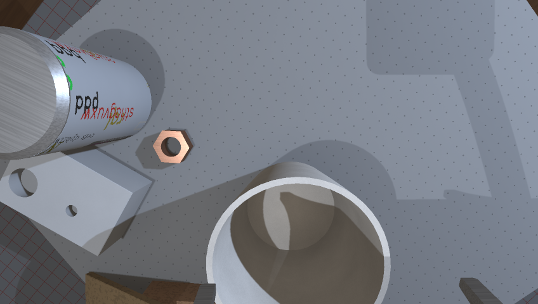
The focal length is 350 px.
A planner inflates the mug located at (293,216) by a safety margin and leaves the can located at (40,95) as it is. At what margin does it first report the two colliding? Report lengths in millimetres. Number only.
91
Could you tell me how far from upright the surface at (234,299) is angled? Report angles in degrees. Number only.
4
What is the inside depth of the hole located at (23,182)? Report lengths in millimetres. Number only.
13
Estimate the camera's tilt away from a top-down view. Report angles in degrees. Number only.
7
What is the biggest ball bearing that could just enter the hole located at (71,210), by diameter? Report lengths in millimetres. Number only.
9
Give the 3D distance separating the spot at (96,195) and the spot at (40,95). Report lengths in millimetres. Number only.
109
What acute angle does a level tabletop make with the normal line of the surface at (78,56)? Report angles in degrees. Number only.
0
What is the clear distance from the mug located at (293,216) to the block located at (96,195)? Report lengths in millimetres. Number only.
76
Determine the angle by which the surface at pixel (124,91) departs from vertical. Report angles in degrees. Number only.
0
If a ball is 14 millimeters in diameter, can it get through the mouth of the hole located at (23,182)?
Yes.
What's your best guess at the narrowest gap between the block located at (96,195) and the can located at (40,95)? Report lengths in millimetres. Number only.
11
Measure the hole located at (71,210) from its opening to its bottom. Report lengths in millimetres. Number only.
8
